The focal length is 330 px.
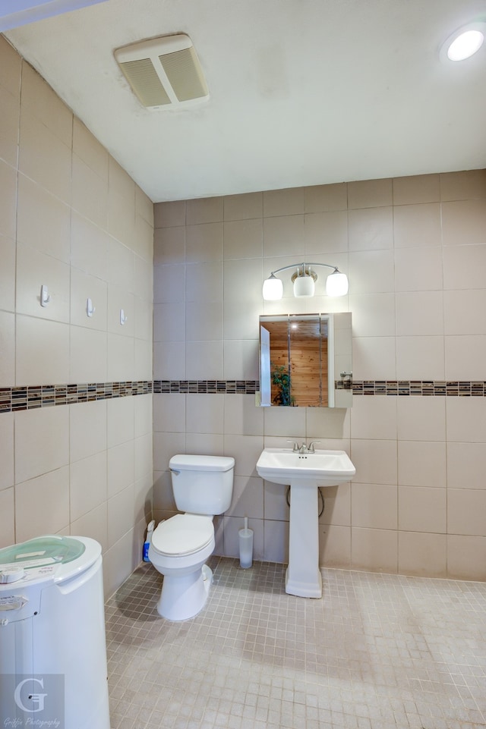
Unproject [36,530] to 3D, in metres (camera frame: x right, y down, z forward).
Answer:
(-0.85, 0.69, 1.36)

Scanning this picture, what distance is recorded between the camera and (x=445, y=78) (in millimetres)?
1406

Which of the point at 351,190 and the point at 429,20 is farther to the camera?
the point at 351,190

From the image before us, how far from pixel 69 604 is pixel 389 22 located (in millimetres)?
2225

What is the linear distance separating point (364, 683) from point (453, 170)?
274 centimetres

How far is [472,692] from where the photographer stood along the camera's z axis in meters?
1.32

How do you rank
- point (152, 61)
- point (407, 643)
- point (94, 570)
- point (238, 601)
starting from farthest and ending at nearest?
point (238, 601), point (407, 643), point (152, 61), point (94, 570)

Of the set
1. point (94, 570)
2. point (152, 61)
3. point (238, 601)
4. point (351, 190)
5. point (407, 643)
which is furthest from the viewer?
point (351, 190)

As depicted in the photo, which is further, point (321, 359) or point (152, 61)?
point (321, 359)

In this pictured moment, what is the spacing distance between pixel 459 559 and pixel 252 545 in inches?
50.0

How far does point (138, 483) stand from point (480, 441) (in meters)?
2.16

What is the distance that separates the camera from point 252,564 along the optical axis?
86.4 inches

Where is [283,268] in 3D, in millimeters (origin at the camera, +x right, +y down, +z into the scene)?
(265, -625, 2160)

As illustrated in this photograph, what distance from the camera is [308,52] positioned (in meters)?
1.30

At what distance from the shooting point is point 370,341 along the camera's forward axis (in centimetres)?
213

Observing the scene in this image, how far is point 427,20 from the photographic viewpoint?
3.86ft

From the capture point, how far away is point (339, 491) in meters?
2.13

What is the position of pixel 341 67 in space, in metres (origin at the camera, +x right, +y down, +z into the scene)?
(0.40, -1.22, 1.36)

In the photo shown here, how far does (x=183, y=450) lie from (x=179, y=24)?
2.18 metres

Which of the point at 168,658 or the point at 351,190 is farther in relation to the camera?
the point at 351,190

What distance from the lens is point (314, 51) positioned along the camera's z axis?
1296 millimetres

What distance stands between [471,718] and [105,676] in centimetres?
136

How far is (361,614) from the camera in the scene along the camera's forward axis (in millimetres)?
1739
